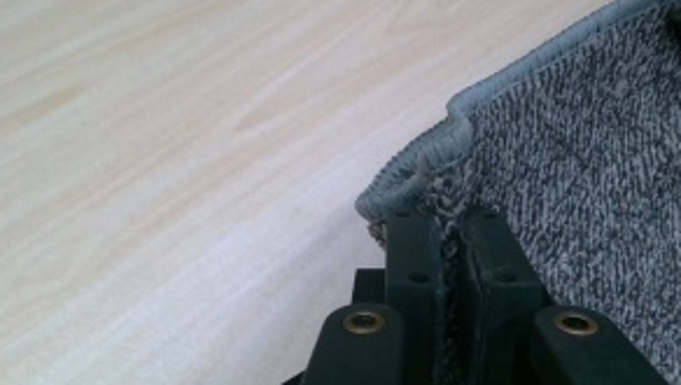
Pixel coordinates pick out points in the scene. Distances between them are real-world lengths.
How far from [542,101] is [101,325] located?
0.466 feet

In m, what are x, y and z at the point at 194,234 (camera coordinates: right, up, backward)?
(-0.048, -0.014, -0.173)

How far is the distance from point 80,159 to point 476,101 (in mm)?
152

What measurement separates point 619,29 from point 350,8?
5.39 inches

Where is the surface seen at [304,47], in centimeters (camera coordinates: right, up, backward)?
(-1.4, 5.8, -21.0)

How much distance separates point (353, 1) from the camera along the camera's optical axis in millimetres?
221

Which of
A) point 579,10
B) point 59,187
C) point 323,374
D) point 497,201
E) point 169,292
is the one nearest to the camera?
point 323,374

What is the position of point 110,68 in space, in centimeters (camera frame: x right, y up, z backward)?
(-8.9, 4.8, -21.2)

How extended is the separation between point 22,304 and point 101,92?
84mm

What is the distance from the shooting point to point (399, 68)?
0.201m

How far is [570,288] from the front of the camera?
0.103 meters

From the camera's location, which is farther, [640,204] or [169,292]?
[169,292]

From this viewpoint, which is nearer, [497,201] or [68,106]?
[497,201]

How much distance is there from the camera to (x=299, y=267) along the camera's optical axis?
0.164m

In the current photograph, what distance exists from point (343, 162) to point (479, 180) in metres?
0.089

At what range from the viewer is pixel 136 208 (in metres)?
0.180

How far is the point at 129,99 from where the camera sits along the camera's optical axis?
0.670ft

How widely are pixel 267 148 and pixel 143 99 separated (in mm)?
54

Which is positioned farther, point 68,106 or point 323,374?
point 68,106

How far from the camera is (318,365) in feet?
0.206

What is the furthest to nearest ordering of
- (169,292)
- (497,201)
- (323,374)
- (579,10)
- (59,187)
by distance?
(579,10) → (59,187) → (169,292) → (497,201) → (323,374)

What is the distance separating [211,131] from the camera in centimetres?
19.3

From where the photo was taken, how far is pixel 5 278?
6.78 inches
